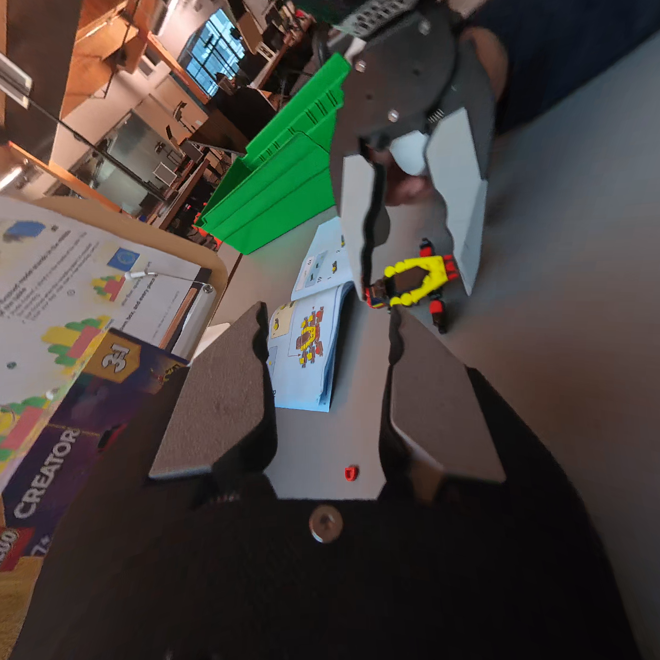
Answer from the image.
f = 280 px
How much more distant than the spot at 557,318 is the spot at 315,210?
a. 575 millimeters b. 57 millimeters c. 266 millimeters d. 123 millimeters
c
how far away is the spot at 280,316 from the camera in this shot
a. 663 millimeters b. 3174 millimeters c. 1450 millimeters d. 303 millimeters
d
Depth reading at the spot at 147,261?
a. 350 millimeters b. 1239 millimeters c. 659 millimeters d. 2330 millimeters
a
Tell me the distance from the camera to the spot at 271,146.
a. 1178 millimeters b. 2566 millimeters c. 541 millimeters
c
